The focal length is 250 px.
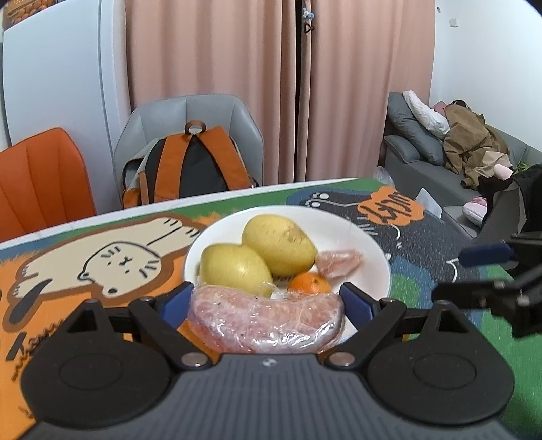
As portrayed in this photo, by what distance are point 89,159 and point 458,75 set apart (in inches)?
113.87

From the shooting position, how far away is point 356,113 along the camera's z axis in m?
1.643

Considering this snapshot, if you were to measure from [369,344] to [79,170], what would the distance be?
959 millimetres

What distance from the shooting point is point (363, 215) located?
39.4 cm

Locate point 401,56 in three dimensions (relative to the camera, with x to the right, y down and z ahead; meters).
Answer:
(1.097, -1.393, 1.515)

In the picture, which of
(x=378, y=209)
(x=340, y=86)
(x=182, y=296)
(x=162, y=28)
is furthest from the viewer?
(x=340, y=86)

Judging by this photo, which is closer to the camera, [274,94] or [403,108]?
[274,94]

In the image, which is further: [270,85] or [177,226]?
[270,85]

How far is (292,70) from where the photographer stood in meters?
1.297

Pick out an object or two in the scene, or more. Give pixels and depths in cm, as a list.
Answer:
- white plate [369,247]: 26.5 cm
- sofa [440,162]: 160.5 cm

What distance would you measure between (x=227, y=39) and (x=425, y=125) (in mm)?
1603

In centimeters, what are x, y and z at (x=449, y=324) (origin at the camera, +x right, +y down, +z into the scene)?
(7.1, 3.9, 7.4)

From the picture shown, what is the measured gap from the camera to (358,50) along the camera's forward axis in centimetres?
136.4

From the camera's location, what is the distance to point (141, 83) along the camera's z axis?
42.34 inches

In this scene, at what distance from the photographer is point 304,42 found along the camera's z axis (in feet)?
4.047

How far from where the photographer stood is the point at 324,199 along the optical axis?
0.437 meters

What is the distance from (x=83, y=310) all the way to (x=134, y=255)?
25.2 centimetres

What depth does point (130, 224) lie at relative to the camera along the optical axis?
0.363 meters
